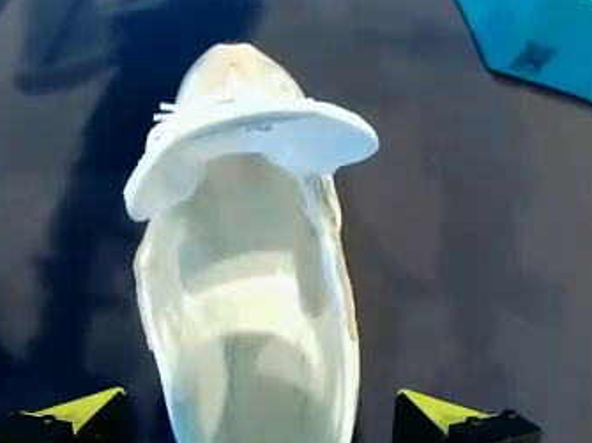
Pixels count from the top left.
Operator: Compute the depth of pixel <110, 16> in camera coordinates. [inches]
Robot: Around 12.3 inches
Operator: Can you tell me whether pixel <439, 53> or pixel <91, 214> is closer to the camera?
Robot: Pixel <91, 214>
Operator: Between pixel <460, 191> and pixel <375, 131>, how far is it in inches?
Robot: Around 3.3 inches
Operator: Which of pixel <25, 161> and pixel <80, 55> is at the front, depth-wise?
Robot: Pixel <25, 161>
